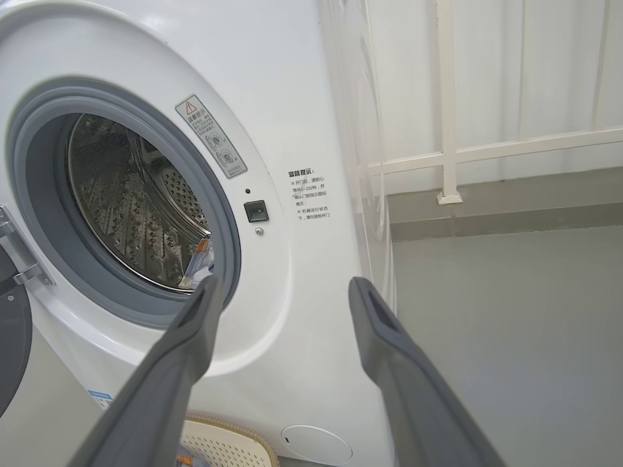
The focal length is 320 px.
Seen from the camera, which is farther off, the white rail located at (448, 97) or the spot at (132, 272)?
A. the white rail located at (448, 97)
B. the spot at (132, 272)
A.
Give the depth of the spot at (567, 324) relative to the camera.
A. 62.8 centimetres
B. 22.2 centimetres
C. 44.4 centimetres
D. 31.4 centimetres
A.
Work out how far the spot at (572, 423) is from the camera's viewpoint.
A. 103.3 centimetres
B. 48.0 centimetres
B.
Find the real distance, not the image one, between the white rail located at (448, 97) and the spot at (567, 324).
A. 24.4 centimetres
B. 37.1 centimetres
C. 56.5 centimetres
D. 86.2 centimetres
C.
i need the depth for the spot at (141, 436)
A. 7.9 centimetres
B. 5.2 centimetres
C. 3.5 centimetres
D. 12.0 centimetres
B.
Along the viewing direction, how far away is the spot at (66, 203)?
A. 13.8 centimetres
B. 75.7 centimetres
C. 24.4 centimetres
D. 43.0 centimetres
D.
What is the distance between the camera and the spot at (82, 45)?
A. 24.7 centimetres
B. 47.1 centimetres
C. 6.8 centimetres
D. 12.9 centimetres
A.
